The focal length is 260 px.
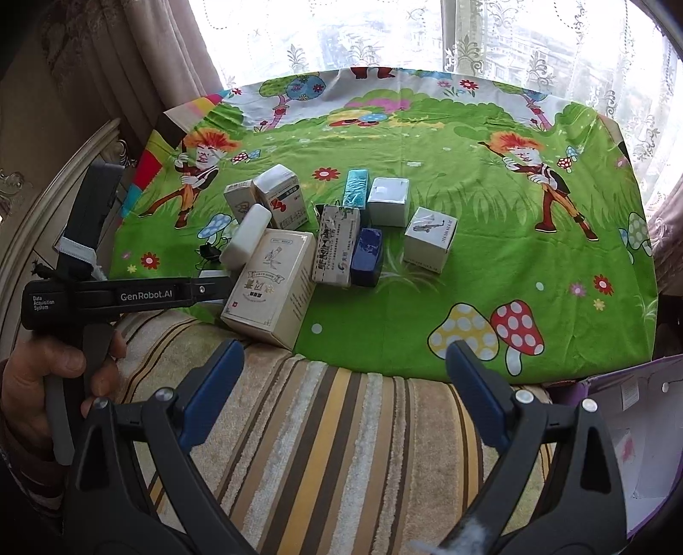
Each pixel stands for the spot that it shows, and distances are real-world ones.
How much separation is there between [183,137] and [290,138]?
23.1 cm

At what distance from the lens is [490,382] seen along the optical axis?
74mm

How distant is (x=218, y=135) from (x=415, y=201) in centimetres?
44.9

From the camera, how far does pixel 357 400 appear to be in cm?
15.5

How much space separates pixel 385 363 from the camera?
20.6cm

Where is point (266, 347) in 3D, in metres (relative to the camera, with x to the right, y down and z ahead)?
(-0.065, 0.068, 0.204)

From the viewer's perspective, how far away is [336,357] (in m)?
0.215

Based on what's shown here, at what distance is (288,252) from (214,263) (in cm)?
13.4

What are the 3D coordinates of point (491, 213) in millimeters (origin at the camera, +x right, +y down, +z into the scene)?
(177, -63, 279)

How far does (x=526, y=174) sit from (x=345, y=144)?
29.8 centimetres

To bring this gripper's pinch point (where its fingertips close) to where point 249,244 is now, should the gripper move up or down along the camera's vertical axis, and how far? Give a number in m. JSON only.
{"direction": "up", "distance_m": 0.054}

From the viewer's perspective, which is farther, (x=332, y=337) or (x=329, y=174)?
(x=329, y=174)

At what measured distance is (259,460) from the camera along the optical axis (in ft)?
0.369

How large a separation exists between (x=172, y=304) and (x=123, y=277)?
0.862 ft

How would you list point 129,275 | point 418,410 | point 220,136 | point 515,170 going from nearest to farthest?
1. point 418,410
2. point 129,275
3. point 515,170
4. point 220,136

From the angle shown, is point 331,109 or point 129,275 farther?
point 331,109

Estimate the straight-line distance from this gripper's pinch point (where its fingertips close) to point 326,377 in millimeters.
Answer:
66

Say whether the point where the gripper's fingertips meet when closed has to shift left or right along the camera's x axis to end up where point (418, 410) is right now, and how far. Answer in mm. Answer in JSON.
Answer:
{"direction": "right", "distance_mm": 46}

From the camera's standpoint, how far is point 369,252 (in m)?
0.237

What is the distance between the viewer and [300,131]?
0.463 metres

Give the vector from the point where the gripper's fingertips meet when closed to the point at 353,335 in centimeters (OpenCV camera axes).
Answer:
(0.5, 2.5, 9.6)

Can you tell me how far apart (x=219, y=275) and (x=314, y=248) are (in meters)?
0.094

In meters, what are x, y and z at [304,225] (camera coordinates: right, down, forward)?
(-0.049, -0.048, 0.309)

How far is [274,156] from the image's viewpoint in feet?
1.369

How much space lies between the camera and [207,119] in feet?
1.517

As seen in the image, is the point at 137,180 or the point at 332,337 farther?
the point at 137,180

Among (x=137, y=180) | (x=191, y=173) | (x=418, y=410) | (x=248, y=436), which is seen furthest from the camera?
(x=191, y=173)
